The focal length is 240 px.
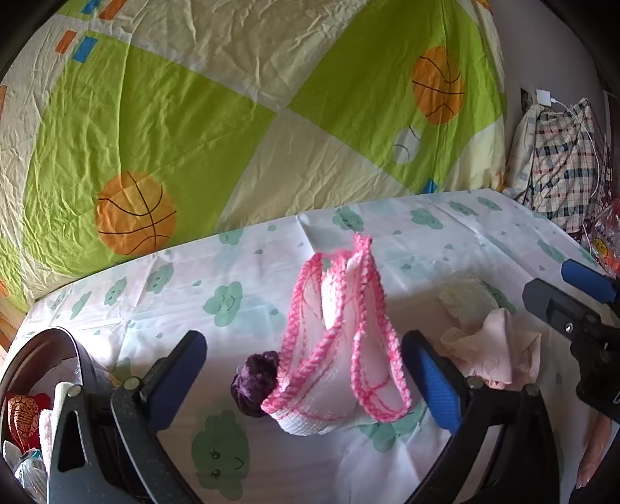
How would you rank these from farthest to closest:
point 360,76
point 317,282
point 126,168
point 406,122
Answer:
point 406,122 > point 360,76 > point 126,168 > point 317,282

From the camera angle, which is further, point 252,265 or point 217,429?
point 252,265

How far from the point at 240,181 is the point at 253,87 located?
139 millimetres

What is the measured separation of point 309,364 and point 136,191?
0.328 metres

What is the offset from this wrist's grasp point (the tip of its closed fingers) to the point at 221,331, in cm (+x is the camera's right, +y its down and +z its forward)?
(-7.6, 2.7, 7.5)

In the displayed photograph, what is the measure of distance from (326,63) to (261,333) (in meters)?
0.342

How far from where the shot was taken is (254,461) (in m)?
0.110

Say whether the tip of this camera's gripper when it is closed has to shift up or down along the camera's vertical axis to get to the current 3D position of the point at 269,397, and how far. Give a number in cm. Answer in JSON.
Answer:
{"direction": "down", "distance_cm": 2.8}

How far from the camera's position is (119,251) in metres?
0.308

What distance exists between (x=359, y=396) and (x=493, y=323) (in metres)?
0.107

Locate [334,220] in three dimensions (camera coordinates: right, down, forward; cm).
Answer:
(4.6, -6.6, 34.4)

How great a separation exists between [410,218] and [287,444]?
328 mm

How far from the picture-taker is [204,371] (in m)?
0.171

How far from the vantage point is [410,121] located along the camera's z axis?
0.317 meters

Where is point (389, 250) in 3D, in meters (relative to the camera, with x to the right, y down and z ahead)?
(0.104, -0.018, 0.271)

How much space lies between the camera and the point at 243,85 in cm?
22.8

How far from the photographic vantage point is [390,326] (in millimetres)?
91

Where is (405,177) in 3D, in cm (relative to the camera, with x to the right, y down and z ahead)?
(18.3, -15.8, 37.8)

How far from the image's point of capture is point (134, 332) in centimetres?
21.1

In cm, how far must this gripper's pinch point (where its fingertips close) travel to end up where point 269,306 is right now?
10.0

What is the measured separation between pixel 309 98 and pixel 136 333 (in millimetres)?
367

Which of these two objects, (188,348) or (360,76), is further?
(360,76)

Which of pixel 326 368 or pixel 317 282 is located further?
pixel 317 282

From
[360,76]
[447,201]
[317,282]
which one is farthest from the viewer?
[447,201]

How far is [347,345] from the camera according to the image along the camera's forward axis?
0.088 meters

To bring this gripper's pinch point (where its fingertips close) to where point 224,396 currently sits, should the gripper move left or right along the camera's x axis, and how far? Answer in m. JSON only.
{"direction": "left", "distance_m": 0.059}

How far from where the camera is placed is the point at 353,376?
8.2 centimetres
